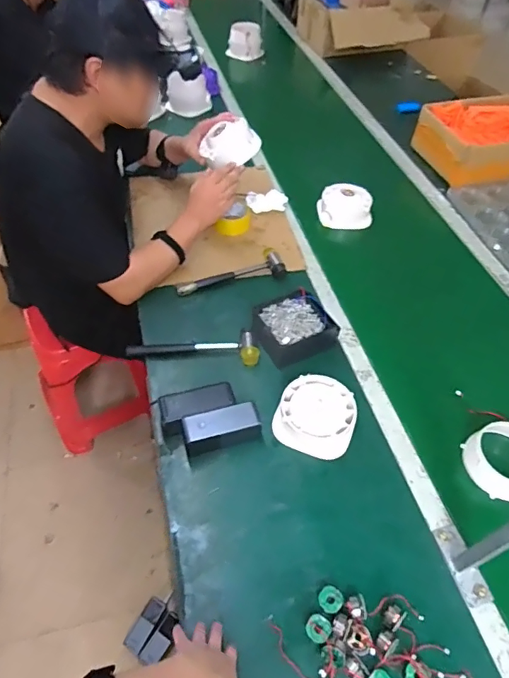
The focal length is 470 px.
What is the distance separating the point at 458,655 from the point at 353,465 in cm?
28.3

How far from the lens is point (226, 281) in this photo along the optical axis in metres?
1.061

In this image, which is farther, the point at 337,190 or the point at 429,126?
the point at 429,126

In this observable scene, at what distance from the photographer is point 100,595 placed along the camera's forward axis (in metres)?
1.240

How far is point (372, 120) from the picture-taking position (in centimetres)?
155.3

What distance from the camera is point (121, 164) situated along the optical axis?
115.4cm

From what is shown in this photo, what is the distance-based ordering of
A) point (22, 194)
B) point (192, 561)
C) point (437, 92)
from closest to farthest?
point (192, 561), point (22, 194), point (437, 92)

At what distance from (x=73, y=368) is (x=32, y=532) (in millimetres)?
494

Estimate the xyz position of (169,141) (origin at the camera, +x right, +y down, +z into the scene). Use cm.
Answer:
(-22.0, -51.0, 120.5)

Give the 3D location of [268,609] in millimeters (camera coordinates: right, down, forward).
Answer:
(19, 373, 642)

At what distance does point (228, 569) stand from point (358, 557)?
0.190m

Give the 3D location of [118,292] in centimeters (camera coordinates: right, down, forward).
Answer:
(-28.2, -9.6, 96.9)

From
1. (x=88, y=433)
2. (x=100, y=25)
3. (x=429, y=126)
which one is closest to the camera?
(x=100, y=25)

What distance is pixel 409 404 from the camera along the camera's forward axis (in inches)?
34.44

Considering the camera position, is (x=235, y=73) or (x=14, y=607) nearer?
(x=14, y=607)

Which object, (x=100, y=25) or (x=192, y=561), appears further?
(x=100, y=25)

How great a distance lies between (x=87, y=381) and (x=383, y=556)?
1256 mm

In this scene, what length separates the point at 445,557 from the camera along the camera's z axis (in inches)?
27.37

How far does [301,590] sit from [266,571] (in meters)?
0.056

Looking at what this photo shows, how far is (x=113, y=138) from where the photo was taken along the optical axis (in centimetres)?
109.3

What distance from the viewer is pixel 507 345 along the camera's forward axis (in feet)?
3.142

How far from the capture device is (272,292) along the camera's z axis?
105.5 cm

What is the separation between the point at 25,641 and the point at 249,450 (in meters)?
0.856
